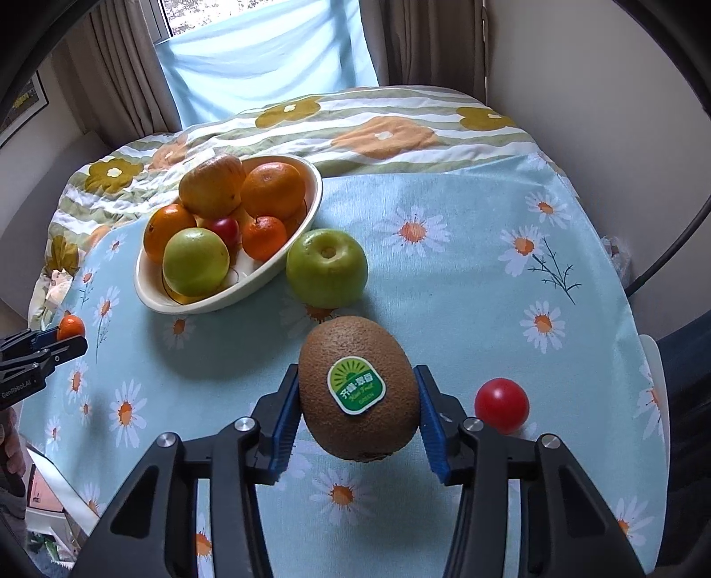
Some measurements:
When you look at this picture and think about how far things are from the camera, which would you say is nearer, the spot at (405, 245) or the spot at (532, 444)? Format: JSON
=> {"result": "spot at (532, 444)"}
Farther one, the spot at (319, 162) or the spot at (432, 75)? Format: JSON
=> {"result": "spot at (432, 75)"}
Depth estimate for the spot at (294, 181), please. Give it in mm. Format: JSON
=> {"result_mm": 207}
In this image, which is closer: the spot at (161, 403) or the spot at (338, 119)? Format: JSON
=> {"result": "spot at (161, 403)"}
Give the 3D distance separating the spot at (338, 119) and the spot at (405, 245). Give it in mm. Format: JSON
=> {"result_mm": 765}
